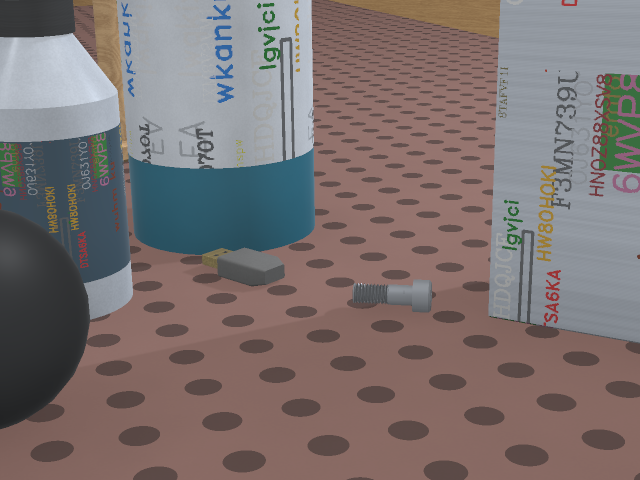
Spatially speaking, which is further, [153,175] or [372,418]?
[153,175]

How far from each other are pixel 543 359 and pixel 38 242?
0.171 metres

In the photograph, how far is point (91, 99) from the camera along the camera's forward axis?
371 millimetres

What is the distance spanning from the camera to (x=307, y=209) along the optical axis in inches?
18.98

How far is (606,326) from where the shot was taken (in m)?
0.364

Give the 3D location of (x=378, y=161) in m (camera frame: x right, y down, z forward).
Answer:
(0.036, -0.048, 0.625)

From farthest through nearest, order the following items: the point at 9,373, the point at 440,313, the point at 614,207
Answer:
1. the point at 440,313
2. the point at 614,207
3. the point at 9,373

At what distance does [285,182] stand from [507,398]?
6.95 inches

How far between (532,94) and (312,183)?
0.156m

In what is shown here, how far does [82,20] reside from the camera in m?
1.465

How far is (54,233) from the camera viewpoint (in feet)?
1.228

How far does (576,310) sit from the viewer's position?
1.206 ft

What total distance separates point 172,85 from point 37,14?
8.5 centimetres

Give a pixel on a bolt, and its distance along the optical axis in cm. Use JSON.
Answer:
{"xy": [396, 294], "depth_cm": 38.9}

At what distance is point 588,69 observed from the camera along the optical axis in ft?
1.121

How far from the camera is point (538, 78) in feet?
1.151

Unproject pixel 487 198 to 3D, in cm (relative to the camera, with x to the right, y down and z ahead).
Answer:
(8.9, -2.2, 54.3)

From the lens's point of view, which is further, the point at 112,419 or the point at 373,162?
the point at 373,162
